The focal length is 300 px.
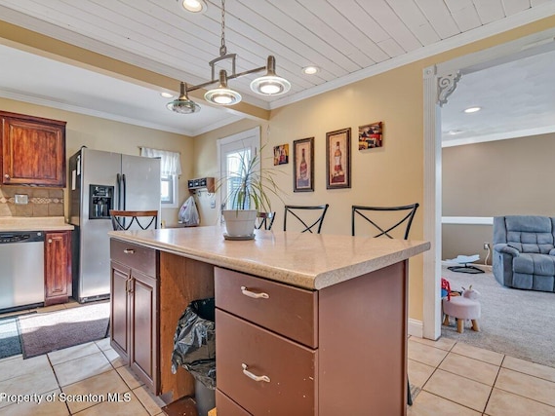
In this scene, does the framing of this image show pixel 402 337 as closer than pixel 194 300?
Yes

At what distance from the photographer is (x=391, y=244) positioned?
52.1 inches

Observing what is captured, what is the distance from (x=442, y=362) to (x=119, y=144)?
15.2 ft

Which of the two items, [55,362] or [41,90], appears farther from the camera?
[41,90]

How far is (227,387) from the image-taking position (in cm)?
105

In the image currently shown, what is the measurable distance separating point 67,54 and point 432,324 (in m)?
3.62

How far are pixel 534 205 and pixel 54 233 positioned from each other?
7.01 metres

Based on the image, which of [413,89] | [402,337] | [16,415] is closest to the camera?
[402,337]

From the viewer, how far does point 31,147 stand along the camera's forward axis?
3.38 metres

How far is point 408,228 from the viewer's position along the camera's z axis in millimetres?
2014

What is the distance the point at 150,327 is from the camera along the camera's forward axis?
1.54m

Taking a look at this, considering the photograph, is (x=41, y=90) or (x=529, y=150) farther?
(x=529, y=150)

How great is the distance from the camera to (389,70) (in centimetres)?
273

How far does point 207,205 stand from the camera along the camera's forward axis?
4912 mm

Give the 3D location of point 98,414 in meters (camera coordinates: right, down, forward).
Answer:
(-0.96, 1.10, 1.55)

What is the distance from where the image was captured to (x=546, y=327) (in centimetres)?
271

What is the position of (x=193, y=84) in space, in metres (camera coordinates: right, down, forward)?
(-0.88, -1.30, 3.08)

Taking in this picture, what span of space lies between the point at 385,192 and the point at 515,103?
255 centimetres

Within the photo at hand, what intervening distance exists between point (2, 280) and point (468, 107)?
228 inches

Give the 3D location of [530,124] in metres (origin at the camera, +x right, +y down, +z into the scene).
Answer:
(3.99, -1.33, 4.76)

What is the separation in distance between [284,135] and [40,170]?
2.94m

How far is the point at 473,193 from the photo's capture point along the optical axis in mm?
5587

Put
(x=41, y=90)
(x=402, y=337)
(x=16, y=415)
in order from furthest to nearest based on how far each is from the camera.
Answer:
(x=41, y=90)
(x=16, y=415)
(x=402, y=337)
